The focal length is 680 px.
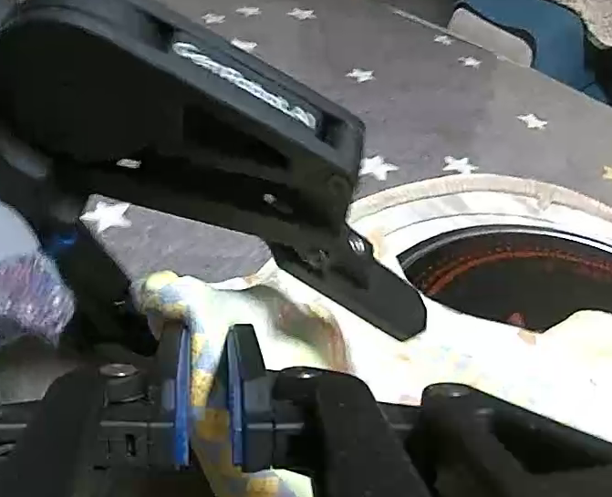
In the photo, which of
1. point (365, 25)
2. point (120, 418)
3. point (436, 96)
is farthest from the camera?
point (365, 25)

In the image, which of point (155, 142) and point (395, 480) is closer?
point (395, 480)

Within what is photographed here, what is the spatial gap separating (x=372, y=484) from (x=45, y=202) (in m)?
0.11

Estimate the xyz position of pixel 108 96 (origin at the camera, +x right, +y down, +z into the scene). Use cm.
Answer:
(-4.1, -3.2, 13.5)

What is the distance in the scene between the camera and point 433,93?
1.691 feet

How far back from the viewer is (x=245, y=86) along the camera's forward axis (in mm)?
142

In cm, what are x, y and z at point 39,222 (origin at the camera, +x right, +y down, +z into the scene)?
(-6.4, -0.6, 15.7)

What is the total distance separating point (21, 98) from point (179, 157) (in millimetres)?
37

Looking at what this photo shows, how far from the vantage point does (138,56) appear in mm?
128

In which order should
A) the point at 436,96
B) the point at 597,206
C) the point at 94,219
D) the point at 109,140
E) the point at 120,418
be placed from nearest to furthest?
the point at 120,418 → the point at 109,140 → the point at 94,219 → the point at 597,206 → the point at 436,96

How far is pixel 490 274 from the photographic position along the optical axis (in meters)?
0.35

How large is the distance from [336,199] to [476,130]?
0.35m

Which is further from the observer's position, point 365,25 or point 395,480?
point 365,25

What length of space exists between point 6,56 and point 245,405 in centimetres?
8.7

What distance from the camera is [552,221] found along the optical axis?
0.40m

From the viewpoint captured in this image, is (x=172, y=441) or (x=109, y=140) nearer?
(x=172, y=441)

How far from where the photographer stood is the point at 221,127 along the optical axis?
0.15 meters

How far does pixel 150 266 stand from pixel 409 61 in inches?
13.86

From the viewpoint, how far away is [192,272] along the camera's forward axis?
30.4 centimetres

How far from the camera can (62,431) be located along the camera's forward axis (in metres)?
0.08

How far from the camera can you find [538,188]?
0.42 m

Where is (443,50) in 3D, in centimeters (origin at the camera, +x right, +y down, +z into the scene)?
(13.1, -17.9, 60.3)

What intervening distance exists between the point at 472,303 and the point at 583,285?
0.07 meters
